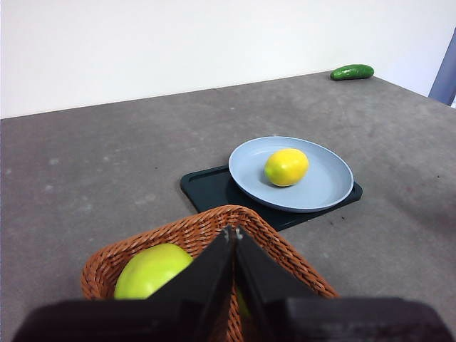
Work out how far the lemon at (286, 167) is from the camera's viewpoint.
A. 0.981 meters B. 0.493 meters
B. 0.493 meters
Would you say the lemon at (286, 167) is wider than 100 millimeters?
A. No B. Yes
A. No
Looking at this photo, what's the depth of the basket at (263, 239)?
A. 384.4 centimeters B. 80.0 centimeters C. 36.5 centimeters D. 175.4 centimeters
C. 36.5 centimeters
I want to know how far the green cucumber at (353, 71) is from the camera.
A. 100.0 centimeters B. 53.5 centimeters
A. 100.0 centimeters
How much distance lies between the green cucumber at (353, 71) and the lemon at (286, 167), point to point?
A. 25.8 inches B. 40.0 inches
A. 25.8 inches
